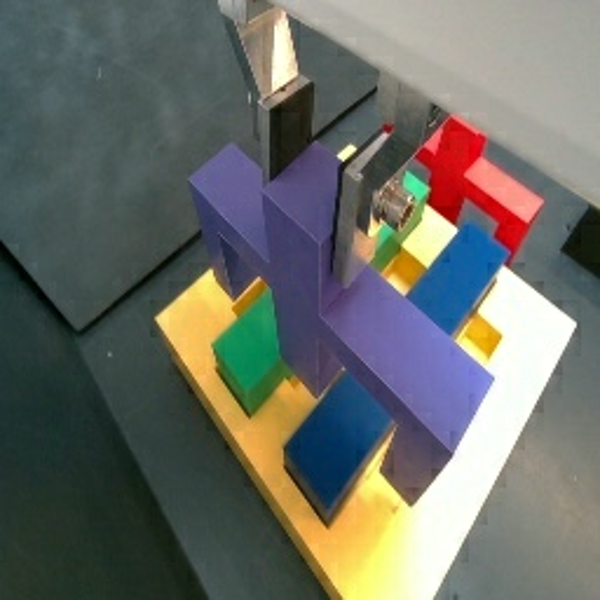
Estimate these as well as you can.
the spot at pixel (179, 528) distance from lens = 10.5 in
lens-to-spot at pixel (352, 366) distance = 6.4 in
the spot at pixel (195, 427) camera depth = 11.8 in
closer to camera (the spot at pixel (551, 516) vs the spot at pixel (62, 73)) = The spot at pixel (551, 516)
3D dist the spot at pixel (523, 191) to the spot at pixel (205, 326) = 11.3 in
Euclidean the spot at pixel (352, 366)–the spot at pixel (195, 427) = 7.2 in
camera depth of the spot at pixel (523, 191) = 12.6 in
